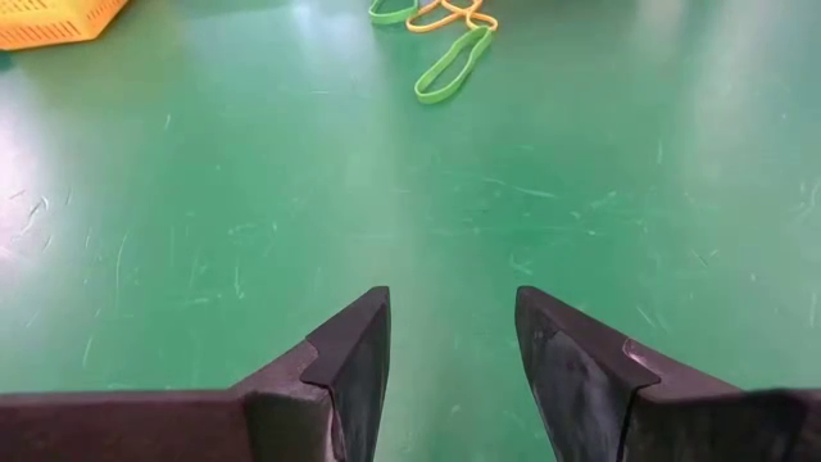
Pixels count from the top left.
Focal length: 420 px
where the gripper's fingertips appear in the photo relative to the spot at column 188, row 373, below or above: Above.
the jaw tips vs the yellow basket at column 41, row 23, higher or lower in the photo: Lower.
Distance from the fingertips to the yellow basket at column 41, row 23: 439 mm.
